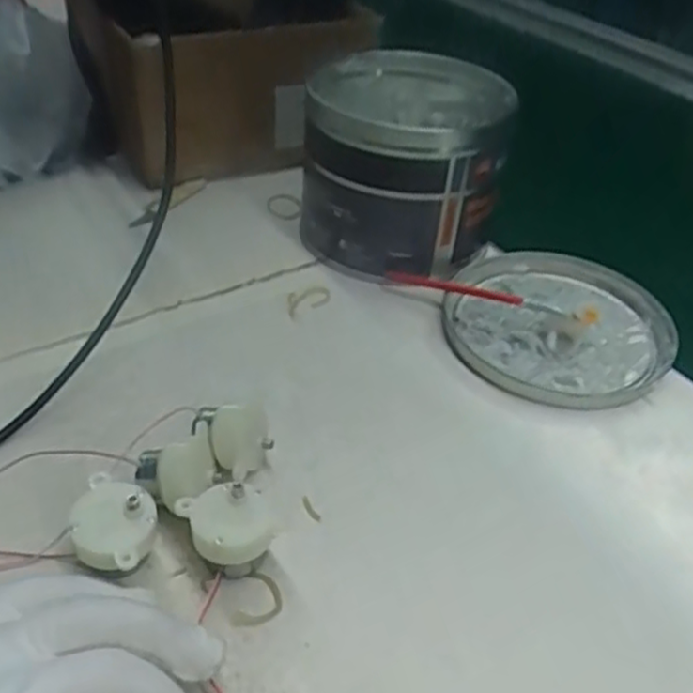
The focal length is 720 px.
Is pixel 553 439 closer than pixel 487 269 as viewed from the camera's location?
Yes

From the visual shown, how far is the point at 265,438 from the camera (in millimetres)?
329

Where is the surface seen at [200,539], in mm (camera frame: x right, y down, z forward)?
(-55, 73, 273)

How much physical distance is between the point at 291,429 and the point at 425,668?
0.125 metres

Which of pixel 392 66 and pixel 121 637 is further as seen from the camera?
pixel 392 66

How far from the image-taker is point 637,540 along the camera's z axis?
316 mm

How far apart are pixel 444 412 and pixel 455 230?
13.1 centimetres

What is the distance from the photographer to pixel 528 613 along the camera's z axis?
0.291 meters

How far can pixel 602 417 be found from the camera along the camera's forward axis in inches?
14.66

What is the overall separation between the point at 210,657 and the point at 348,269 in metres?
0.264

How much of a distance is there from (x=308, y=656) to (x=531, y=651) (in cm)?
8.6

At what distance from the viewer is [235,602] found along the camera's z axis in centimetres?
27.9

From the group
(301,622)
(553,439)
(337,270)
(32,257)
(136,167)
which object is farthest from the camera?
(136,167)

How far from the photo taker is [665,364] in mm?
399

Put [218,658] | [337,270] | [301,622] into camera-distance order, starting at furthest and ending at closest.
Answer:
[337,270] → [301,622] → [218,658]

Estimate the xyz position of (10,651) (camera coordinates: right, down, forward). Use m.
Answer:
(-0.101, 0.092, 0.218)

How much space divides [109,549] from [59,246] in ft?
0.963

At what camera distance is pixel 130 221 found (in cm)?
48.1

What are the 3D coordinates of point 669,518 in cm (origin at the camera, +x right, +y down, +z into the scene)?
(14.5, 7.7, 32.5)

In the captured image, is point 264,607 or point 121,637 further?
point 264,607

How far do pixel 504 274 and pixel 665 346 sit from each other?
108 millimetres

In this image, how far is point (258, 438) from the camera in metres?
0.327

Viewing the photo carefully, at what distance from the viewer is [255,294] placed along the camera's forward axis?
43.4cm
